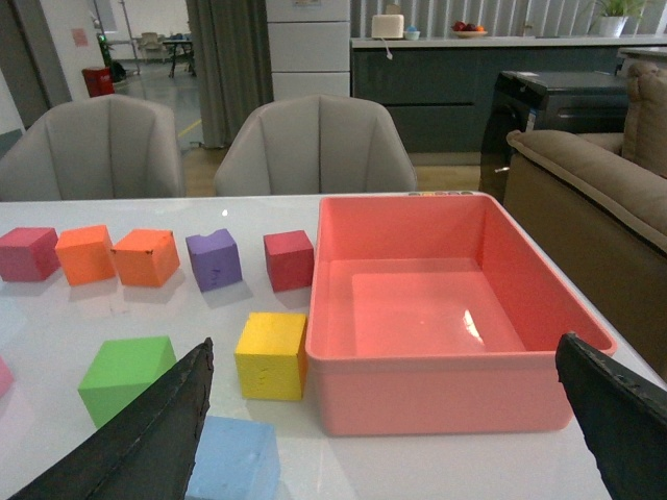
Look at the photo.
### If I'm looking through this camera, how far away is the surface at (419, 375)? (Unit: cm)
32.6 cm

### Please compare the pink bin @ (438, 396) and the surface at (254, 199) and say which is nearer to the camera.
the pink bin @ (438, 396)

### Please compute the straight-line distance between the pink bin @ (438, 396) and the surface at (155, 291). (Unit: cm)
42.2 cm

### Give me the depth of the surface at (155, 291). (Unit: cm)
58.5 cm

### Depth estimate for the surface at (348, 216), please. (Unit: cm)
60.4 cm

